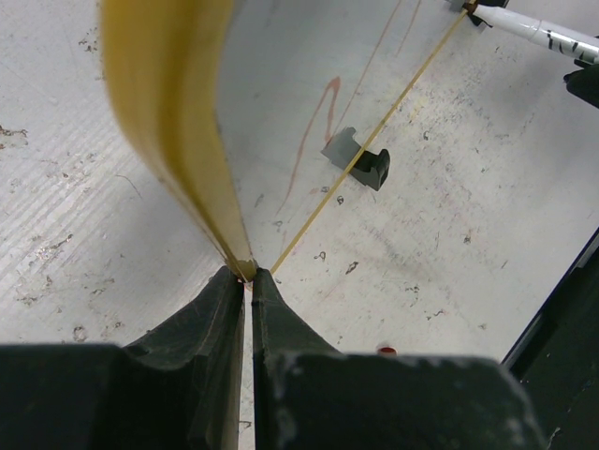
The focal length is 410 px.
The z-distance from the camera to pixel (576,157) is 34 centimetres.
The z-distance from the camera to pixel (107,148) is 20 centimetres.
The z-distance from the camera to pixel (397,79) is 27 centimetres.
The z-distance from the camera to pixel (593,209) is 36 centimetres.
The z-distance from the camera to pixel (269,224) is 25 centimetres.
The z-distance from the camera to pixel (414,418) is 3 centimetres.
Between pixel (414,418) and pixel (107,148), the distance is 21 centimetres.
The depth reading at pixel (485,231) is 31 centimetres.
